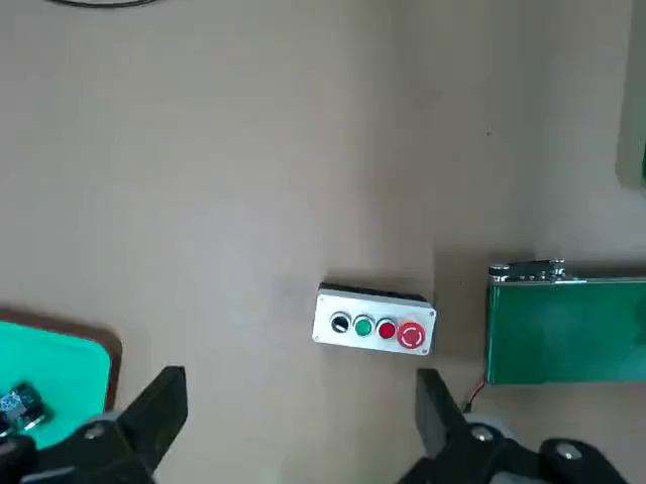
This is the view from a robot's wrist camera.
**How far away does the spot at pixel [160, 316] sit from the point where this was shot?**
Roughly 62.3 centimeters

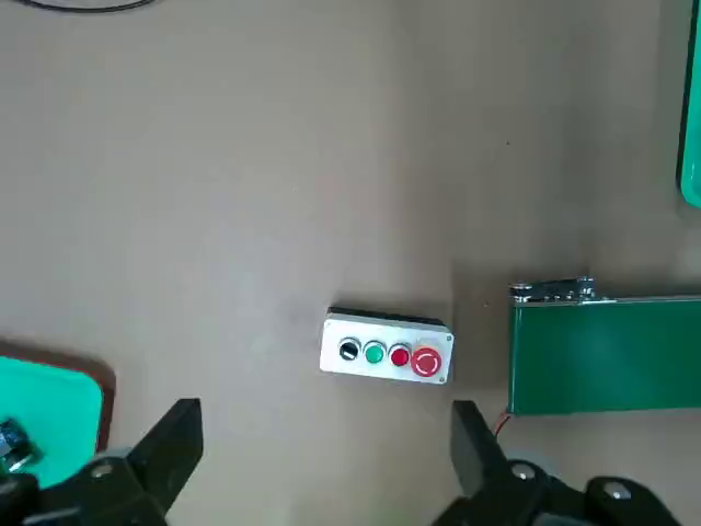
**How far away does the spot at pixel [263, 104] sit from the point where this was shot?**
Roughly 57.2 centimeters

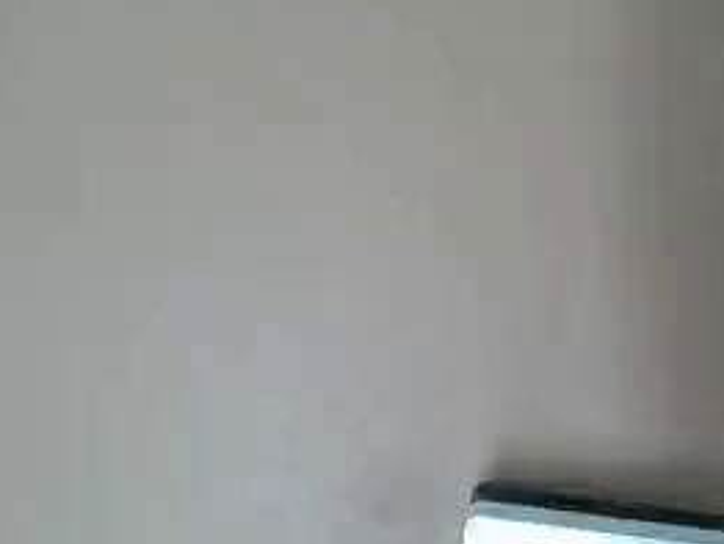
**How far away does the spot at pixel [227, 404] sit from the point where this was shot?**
Roughly 61.4 centimeters

